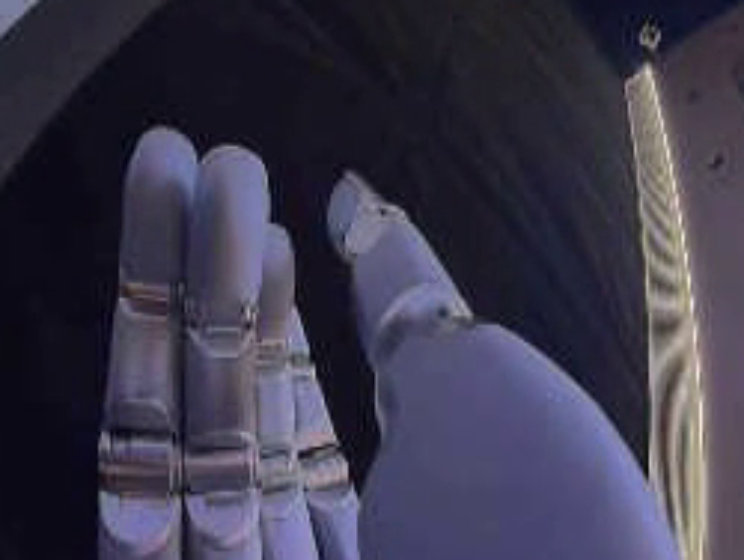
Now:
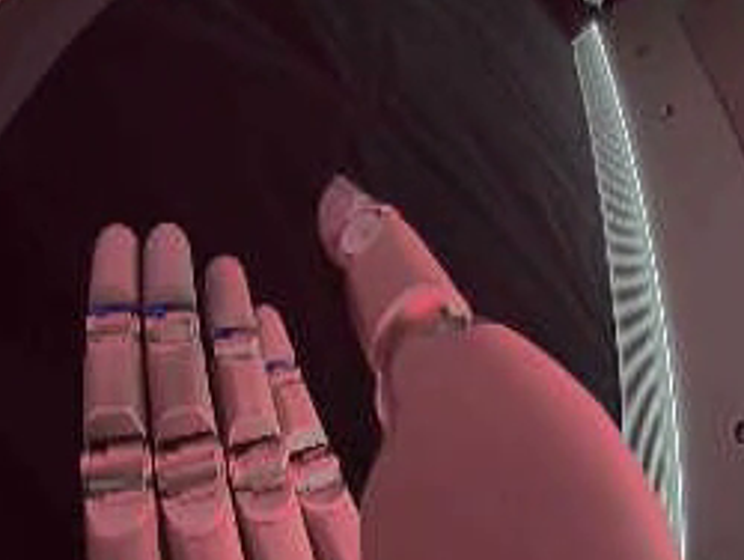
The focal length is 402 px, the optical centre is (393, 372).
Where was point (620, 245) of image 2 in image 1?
[660, 289]
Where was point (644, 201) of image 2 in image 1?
[686, 246]
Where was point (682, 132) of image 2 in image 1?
[729, 182]
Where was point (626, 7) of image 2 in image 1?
[679, 51]
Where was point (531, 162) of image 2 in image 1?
[577, 197]
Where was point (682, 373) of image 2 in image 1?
[713, 428]
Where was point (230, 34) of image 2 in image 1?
[292, 36]
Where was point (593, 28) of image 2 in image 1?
[646, 69]
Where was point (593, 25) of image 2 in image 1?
[646, 66]
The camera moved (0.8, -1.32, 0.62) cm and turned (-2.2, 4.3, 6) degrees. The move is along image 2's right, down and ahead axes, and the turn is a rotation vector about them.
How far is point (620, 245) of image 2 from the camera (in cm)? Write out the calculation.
In image 1: (660, 289)
Lens distortion: too large to triangulate
Estimated depth ≈ 154.8 cm
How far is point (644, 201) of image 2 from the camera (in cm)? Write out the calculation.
In image 1: (686, 246)
Lens distortion: too large to triangulate
Estimated depth ≈ 168.1 cm
